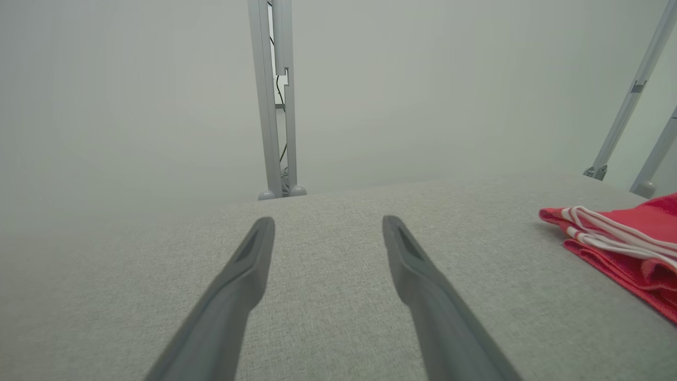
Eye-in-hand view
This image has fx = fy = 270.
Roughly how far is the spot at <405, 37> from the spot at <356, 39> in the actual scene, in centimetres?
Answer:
10.3
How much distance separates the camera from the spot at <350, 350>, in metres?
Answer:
0.156
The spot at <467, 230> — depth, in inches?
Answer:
10.7
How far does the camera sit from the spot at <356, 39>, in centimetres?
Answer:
53.1
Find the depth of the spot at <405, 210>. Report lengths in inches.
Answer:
12.3
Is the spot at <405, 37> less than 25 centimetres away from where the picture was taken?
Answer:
No.
